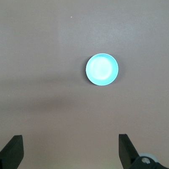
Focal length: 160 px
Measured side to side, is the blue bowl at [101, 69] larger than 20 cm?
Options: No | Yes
No
